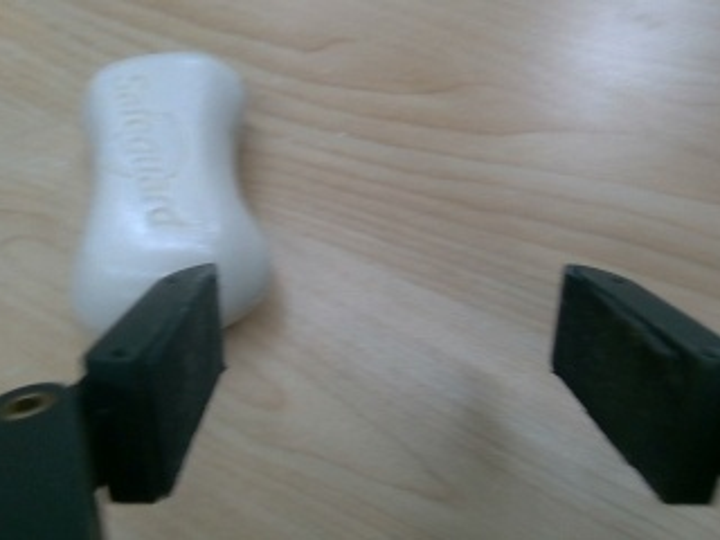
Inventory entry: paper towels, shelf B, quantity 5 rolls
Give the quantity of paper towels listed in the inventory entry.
5 rolls

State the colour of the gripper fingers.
Black or very dark grey

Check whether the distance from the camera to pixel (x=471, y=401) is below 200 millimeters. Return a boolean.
True

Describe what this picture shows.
A white bar of soap with embossed lettering lies on a light wood-grain surface, with two dark gripper fingers reaching in from the lower left and right.

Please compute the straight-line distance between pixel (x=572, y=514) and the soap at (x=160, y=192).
My estimate is 127 millimeters.

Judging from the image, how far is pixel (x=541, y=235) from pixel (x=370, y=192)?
Roughly 55 millimeters in a straight line.

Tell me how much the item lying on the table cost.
Can't tell from the photo

